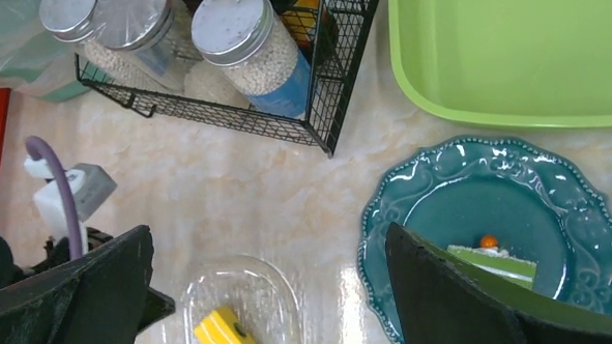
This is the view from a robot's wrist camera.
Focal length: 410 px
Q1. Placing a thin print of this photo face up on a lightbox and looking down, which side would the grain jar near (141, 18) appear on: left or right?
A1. Left.

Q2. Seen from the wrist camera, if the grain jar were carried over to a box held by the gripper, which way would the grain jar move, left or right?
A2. Right.

